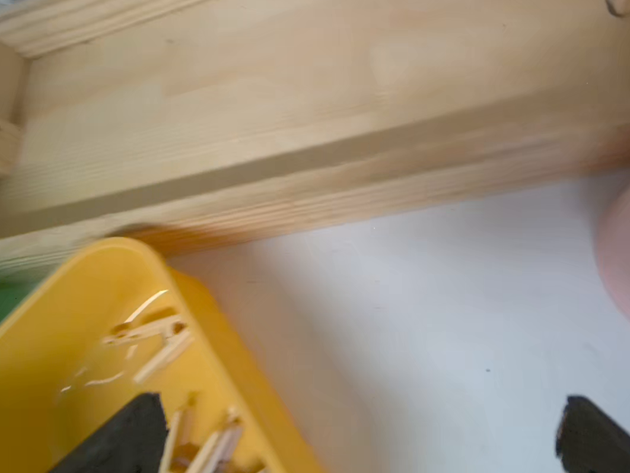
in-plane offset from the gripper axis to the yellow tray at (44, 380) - left: 8.1 inches, down: 5.2 inches
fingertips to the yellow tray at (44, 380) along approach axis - 4.6 inches
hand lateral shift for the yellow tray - left: 8.1 inches
